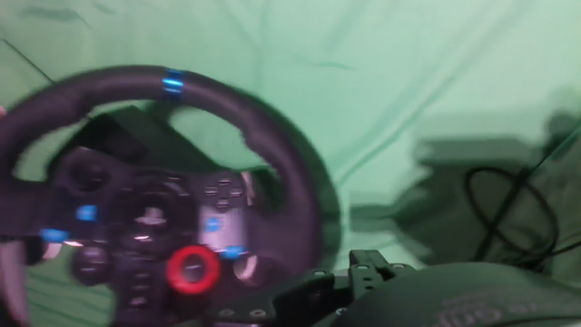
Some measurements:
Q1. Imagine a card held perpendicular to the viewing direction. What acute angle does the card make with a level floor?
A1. approximately 19 deg

